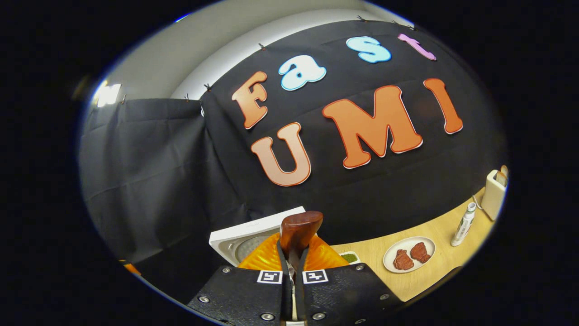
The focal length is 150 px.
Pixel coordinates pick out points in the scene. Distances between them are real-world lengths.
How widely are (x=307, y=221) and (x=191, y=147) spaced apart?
2.926ft

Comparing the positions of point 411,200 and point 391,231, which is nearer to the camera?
point 411,200

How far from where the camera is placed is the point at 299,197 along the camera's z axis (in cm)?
70.6

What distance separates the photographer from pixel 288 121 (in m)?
0.630

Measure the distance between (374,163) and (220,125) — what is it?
89.2 cm

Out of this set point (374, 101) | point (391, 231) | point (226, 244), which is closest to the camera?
point (226, 244)

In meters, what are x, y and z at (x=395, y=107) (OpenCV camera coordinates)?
(0.415, -0.257, 0.420)

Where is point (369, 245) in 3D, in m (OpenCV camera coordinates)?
(0.345, 0.398, 0.475)

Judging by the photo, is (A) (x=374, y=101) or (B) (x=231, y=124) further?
(B) (x=231, y=124)

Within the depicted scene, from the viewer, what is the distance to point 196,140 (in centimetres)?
77.8

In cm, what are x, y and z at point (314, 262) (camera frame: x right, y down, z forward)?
(1.7, 7.9, 8.2)

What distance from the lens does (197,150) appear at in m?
0.754

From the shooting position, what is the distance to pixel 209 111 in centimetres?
85.2

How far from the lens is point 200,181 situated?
69.3cm

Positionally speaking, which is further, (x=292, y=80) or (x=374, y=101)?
(x=292, y=80)

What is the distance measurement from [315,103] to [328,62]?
0.249 meters

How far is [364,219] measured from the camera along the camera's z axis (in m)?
0.584

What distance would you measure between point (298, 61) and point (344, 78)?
25.2 centimetres

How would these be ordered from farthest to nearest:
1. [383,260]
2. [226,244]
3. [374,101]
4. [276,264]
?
[374,101] > [383,260] > [226,244] > [276,264]

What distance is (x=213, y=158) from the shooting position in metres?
0.829

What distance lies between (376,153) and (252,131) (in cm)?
60.7

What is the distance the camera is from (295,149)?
0.649 m

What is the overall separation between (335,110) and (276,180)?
0.473 meters
